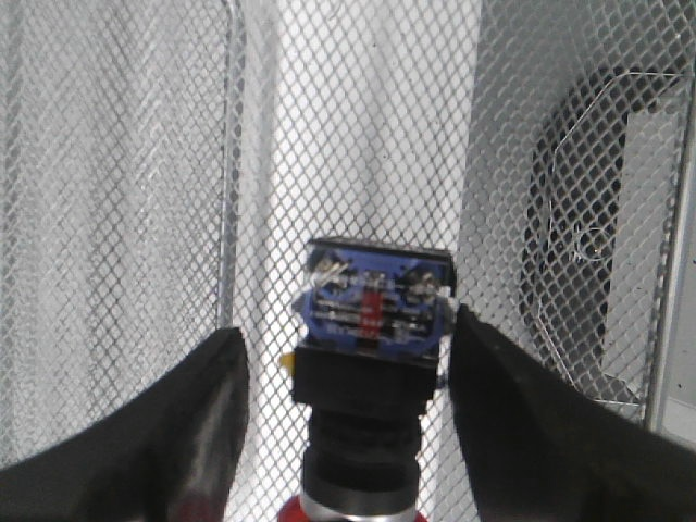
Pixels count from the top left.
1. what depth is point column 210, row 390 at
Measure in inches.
I'd estimate 3.6 inches.
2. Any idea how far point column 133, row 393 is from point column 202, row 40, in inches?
Just about 6.5 inches.
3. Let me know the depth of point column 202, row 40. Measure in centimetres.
The depth is 23.4 centimetres.
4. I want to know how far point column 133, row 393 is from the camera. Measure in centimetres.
Approximately 25.2 centimetres.
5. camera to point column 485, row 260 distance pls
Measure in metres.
Roughly 0.248 metres from the viewpoint.
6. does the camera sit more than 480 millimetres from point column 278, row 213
No.
